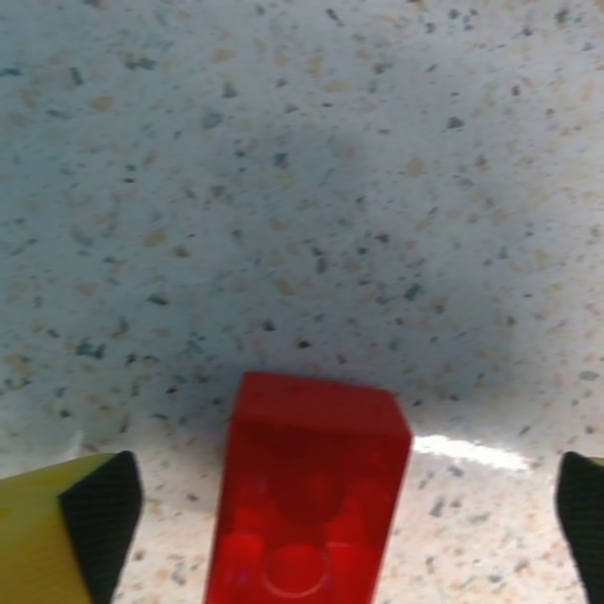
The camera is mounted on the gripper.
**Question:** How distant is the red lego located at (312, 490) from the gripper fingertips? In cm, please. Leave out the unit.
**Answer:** 0.9

